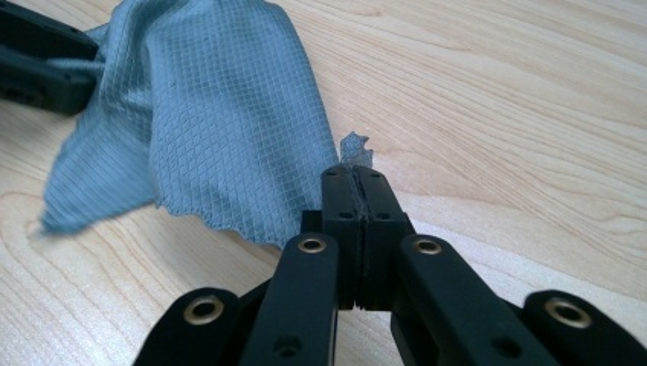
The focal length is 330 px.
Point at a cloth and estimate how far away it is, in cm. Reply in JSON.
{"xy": [200, 139], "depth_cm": 12.7}
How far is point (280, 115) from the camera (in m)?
0.151
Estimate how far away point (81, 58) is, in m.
0.176
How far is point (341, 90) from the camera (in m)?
0.186
